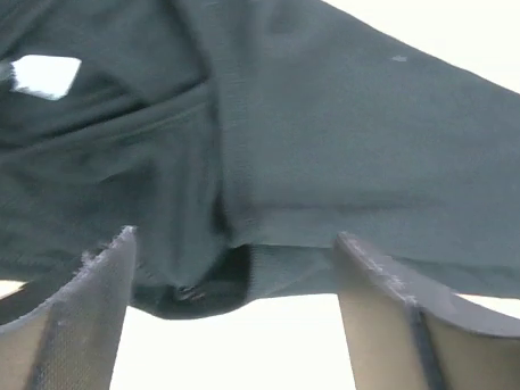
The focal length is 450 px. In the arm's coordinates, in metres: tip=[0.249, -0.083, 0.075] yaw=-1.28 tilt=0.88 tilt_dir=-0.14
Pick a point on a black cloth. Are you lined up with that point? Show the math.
Black cloth: at (239, 121)
Going straight down, the gripper lands at: (180, 216)
Gap right in the image: about 0.032 m
Gap up in the image: about 0.043 m
Image right, in the arm's axes = (cos(yaw), sin(yaw)) = (cos(-1.28), sin(-1.28)) = (0.287, -0.958)
Image up, in the arm's axes = (-sin(yaw), cos(yaw)) = (0.958, 0.287)
Move = gap right * image right + gap up * image up = 0.032 * (0.287, -0.958) + 0.043 * (0.958, 0.287) = (0.050, -0.018) m
Goal = tip + move = (0.249, -0.083) + (0.050, -0.018) = (0.299, -0.101) m
Distance to move = sqrt(0.050^2 + (-0.018)^2) = 0.053 m
Lined up (within 0.02 m)? 0.053 >= 0.02, so no
